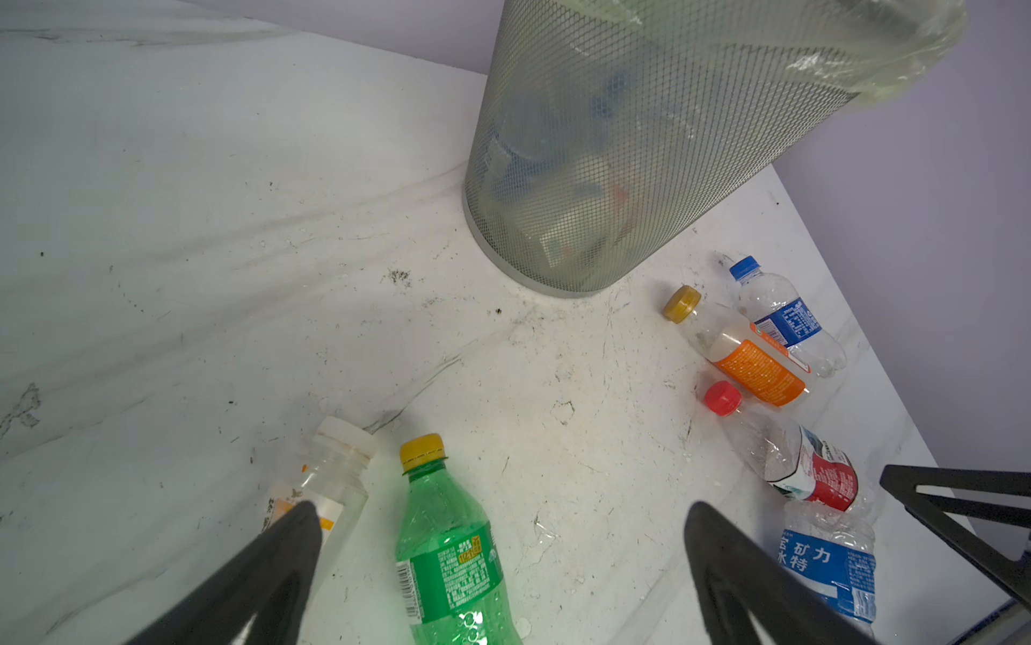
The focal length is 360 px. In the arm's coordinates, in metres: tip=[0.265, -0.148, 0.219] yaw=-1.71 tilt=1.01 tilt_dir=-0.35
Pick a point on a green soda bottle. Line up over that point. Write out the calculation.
Green soda bottle: pixel (447, 552)
Going straight down, the gripper lands at: (421, 533)
Gap right in the image ≈ 0.014 m
Gap up in the image ≈ -0.008 m
Image right, in the arm's axes = (cos(yaw), sin(yaw)) = (cos(-1.71), sin(-1.71)) = (-0.139, -0.990)
Image up, in the arm's axes = (-sin(yaw), cos(yaw)) = (0.990, -0.139)
Move = gap right * image right + gap up * image up = 0.014 * (-0.139, -0.990) + (-0.008) * (0.990, -0.139) = (-0.010, -0.013) m
Target = tip + move = (0.265, -0.148) + (-0.010, -0.013) = (0.255, -0.161) m
Length of the move = sqrt((-0.010)^2 + (-0.013)^2) = 0.016 m
Lined up already (within 0.02 m)? 0.016 < 0.02, so yes
